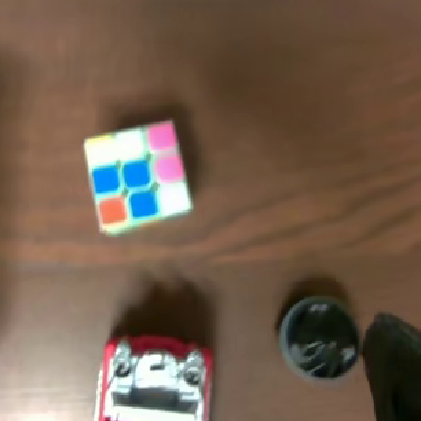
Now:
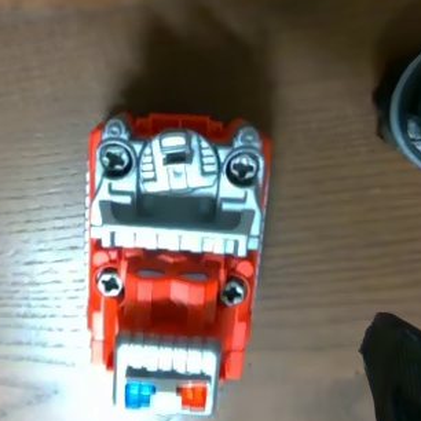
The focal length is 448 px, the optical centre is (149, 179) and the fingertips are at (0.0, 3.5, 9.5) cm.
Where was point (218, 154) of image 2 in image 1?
[179, 365]
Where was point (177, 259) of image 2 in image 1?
out of view
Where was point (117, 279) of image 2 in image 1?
out of view
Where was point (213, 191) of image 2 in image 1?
[176, 388]
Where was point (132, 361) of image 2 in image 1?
out of view
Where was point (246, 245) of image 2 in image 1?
out of view
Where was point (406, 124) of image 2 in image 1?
[290, 347]
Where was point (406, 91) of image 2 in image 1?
[288, 327]
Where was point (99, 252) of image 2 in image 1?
out of view
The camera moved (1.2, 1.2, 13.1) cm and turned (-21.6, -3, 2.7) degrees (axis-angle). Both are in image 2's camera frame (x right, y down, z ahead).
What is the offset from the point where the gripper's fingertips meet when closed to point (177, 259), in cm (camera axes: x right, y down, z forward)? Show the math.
Same point in image 1: out of view, so can't triangulate
Estimated depth ≈ 14.2 cm
Right of the camera = (x − centre x) × depth ÷ focal length = (177 − 149) × 14.2 ÷ 448 = 0.9 cm
Down from the camera = (y − centre y) × depth ÷ focal length = (259 − 179) × 14.2 ÷ 448 = 2.5 cm
From the fingertips = (right, down, depth) − fingertips = (0.9, 2.5, 14.2) − (0.0, 3.5, 9.5) = (0.9, -1.0, 4.7) cm
Would closing now pinch that exact spot? no
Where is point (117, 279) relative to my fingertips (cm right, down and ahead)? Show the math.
Same point in image 1: out of view, so can't triangulate
Estimated depth ≈ 14.9 cm
Right of the camera = (x − centre x) × depth ÷ focal length = (117 − 149) × 14.9 ÷ 448 = -1.1 cm
Down from the camera = (y − centre y) × depth ÷ focal length = (279 − 179) × 14.9 ÷ 448 = 3.3 cm
From the fingertips = (right, down, depth) − fingertips = (-1.1, 3.3, 14.9) − (0.0, 3.5, 9.5) = (-1.1, -0.2, 5.4) cm
Would closing now pinch that exact spot? no
